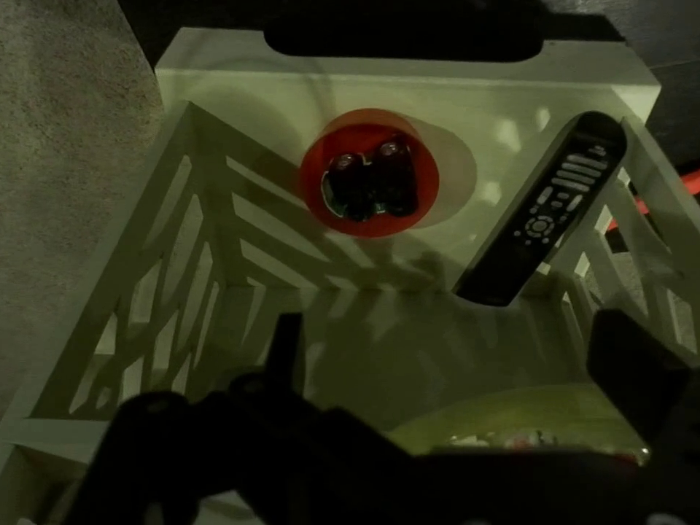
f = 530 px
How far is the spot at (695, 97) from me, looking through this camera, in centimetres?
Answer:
53.8 cm
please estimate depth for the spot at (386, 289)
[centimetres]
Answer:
62.0 cm
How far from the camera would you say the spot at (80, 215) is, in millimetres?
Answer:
1263 mm
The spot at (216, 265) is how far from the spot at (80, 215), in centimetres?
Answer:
85.5 cm
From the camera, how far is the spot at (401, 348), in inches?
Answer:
22.3 in
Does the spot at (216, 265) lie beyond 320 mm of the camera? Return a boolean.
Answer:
true
